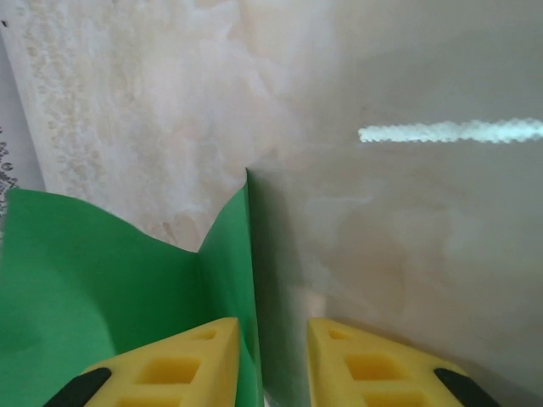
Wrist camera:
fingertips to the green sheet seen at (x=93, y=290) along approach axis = 0.8 cm
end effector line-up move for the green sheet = left by 5.2 cm and up by 0.9 cm
